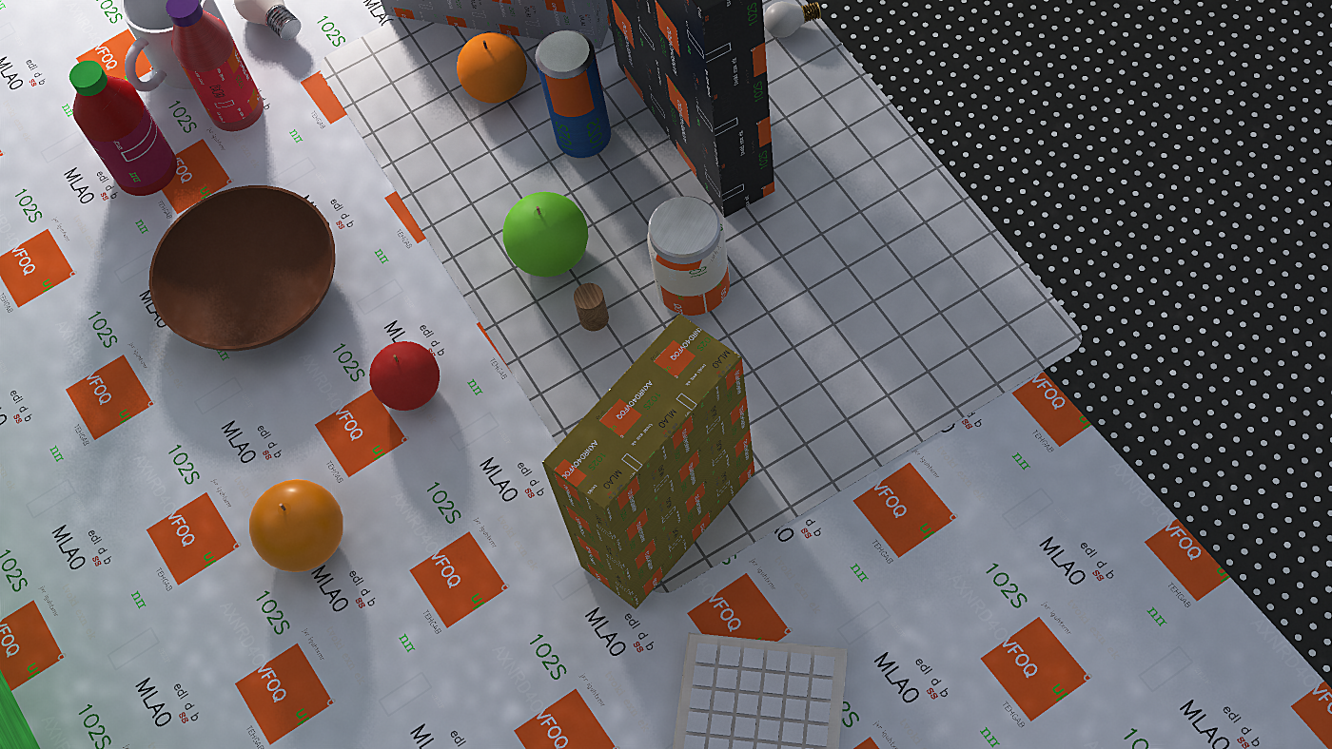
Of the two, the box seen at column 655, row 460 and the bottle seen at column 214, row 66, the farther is the bottle.
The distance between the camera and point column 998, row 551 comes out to 1.45 m.
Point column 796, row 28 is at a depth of 1.70 m.
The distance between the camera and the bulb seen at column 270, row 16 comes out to 1.74 m.
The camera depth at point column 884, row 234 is 1.60 m.
